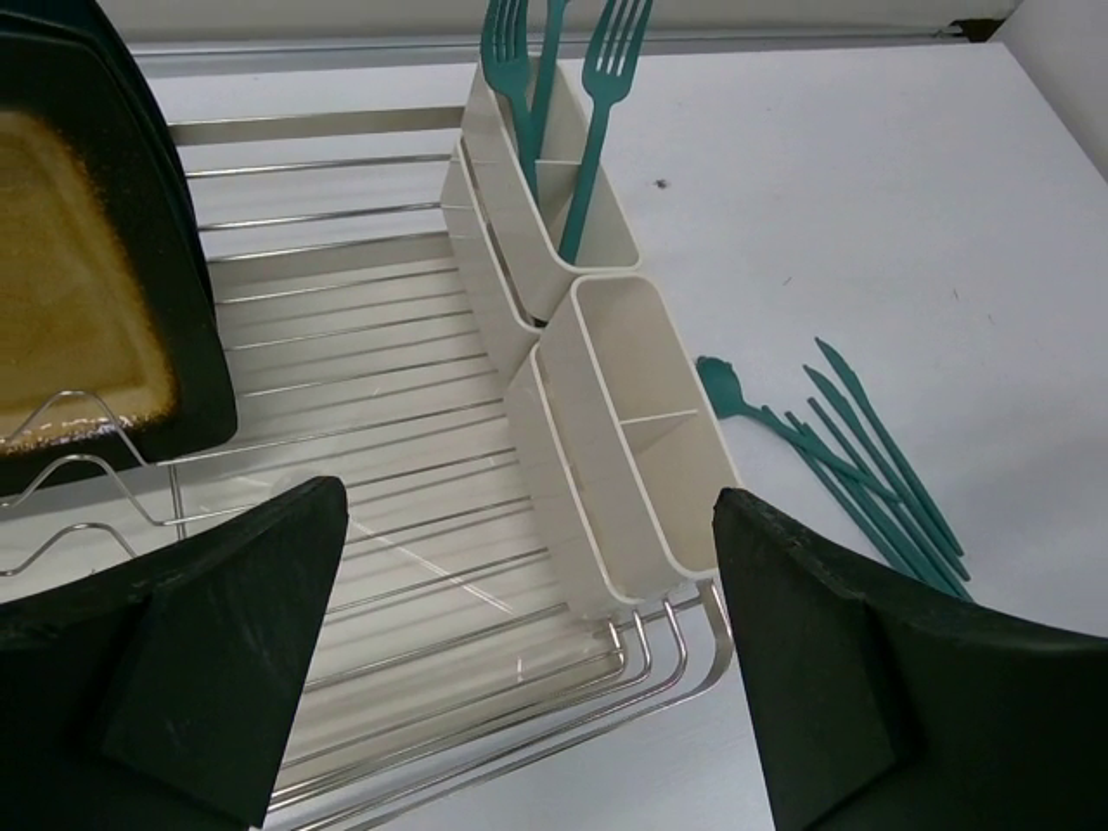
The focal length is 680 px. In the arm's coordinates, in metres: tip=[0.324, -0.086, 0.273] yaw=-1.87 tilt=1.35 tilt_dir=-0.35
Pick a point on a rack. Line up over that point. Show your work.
Rack: at (456, 674)
Spot straight below the gripper: (435, 649)
Gap right in the image ≈ 0.012 m
Gap up in the image ≈ -0.012 m
Image right, in the arm's axes = (cos(yaw), sin(yaw)) = (cos(-1.87), sin(-1.87)) = (-0.295, -0.956)
Image up, in the arm's axes = (-sin(yaw), cos(yaw)) = (0.956, -0.295)
Move = gap right × image right + gap up × image up = 0.012 × (-0.295, -0.956) + (-0.012) × (0.956, -0.295) = (-0.015, -0.008) m
Target = tip + move = (0.324, -0.086) + (-0.015, -0.008) = (0.309, -0.094) m
Length of the move = √((-0.015)² + (-0.008)²) = 0.017 m
Lined up already (within 0.02 m)? 0.017 < 0.02, so yes
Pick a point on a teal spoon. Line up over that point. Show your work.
Teal spoon: at (717, 373)
Spot straight below the gripper: (435, 649)
Gap right in the image ≈ 0.185 m
Gap up in the image ≈ 0.200 m
Image right, in the arm's axes = (cos(yaw), sin(yaw)) = (cos(-1.87), sin(-1.87)) = (-0.295, -0.956)
Image up, in the arm's axes = (-sin(yaw), cos(yaw)) = (0.956, -0.295)
Move = gap right × image right + gap up × image up = 0.185 × (-0.295, -0.956) + 0.200 × (0.956, -0.295) = (0.137, -0.236) m
Target = tip + move = (0.324, -0.086) + (0.137, -0.236) = (0.461, -0.322) m
Length of the move = √(0.137² + (-0.236)²) = 0.273 m
Lined up already (within 0.02 m)? 0.273 ≥ 0.02, so no
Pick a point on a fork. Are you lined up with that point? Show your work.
Fork: at (620, 30)
Spot straight below the gripper: (435, 649)
Gap right in the image ≈ 0.042 m
Gap up in the image ≈ 0.236 m
Image right, in the arm's axes = (cos(yaw), sin(yaw)) = (cos(-1.87), sin(-1.87)) = (-0.295, -0.956)
Image up, in the arm's axes = (-sin(yaw), cos(yaw)) = (0.956, -0.295)
Move = gap right × image right + gap up × image up = 0.042 × (-0.295, -0.956) + 0.236 × (0.956, -0.295) = (0.213, -0.110) m
Target = tip + move = (0.324, -0.086) + (0.213, -0.110) = (0.537, -0.196) m
Length of the move = √(0.213² + (-0.110)²) = 0.240 m
Lined up (within 0.02 m)? 0.240 ≥ 0.02, so no
